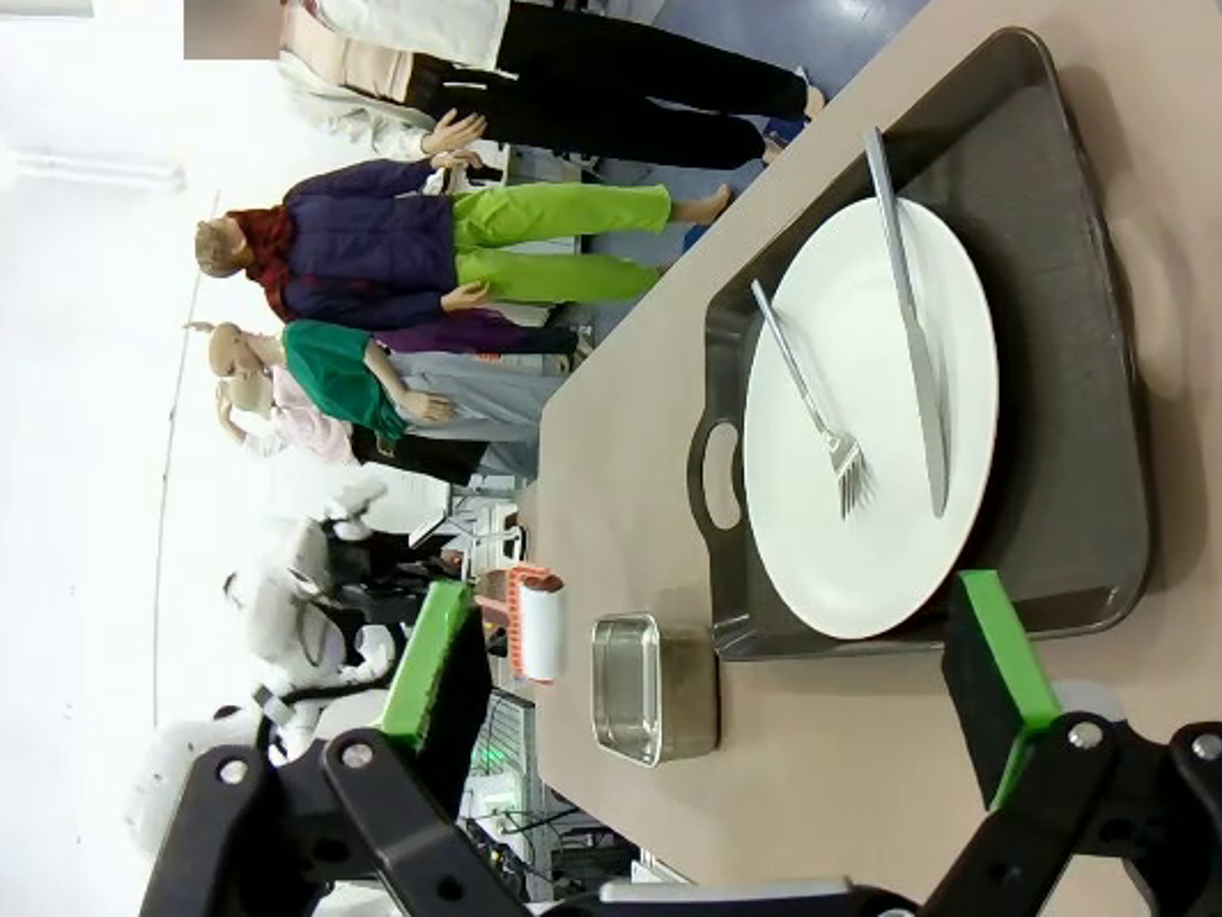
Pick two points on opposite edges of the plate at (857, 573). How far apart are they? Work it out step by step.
Physical size ≈ 25.1 cm
Edges: (871, 201), (871, 635)
Size in pixels = 635 − 201 = 434 px
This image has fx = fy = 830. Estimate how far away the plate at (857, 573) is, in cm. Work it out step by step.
Depth = focal length × physical size / size in pixels = 830 × 25.1 / 434 = 48.0 cm
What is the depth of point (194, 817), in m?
0.077
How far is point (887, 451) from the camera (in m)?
0.461
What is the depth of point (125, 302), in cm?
362.0
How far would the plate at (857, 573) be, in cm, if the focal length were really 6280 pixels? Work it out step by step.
Depth = focal length × physical size / size in pixels = 6280 × 25.1 / 434 = 363.2 cm
